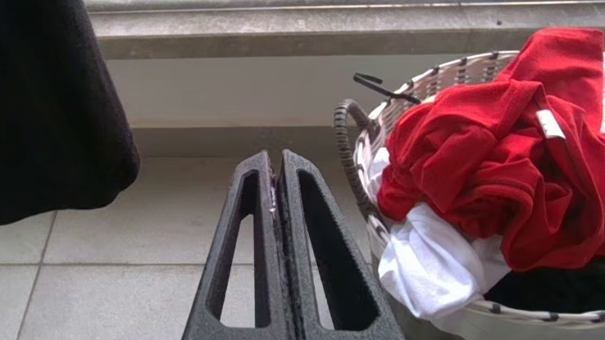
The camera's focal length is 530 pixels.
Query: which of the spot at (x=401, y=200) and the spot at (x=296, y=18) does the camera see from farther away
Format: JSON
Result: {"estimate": "spot at (x=296, y=18)"}
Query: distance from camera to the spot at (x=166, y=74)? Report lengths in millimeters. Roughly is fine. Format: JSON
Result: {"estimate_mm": 855}
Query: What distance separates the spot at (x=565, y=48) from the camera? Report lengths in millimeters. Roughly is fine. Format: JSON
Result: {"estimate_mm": 629}
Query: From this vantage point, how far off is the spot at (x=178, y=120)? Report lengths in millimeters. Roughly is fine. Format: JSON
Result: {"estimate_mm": 930}
